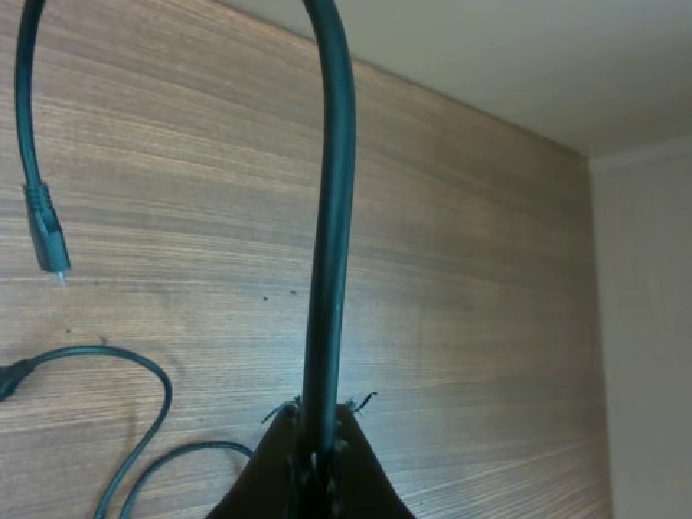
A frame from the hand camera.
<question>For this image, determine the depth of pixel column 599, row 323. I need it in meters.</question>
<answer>approx. 0.861 m</answer>
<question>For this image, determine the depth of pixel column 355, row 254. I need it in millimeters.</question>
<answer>approx. 524 mm</answer>
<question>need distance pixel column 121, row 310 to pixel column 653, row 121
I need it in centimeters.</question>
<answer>approx. 79.6 cm</answer>
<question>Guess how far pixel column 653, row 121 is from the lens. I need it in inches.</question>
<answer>approx. 29.2 in</answer>
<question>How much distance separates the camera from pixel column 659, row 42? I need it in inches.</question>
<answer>approx. 21.5 in</answer>
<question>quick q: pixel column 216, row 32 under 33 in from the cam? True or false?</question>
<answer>true</answer>
